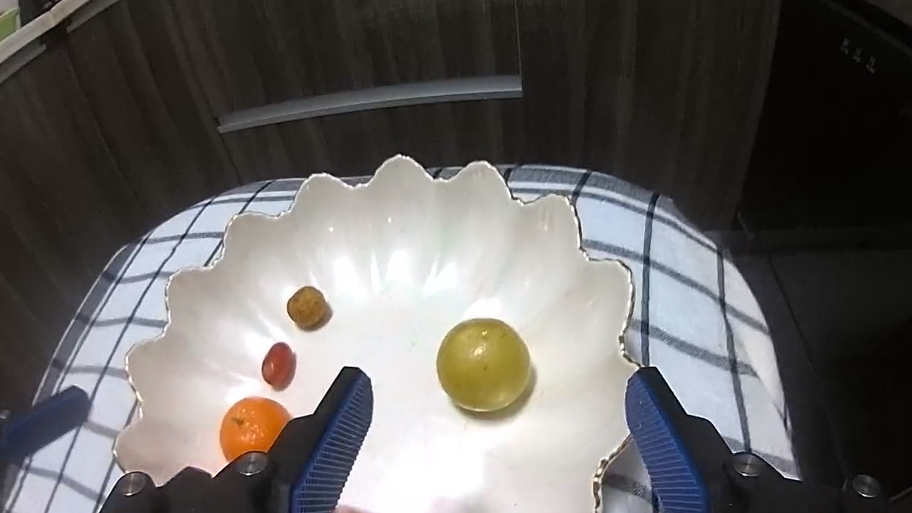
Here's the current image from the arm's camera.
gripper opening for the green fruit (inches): 2
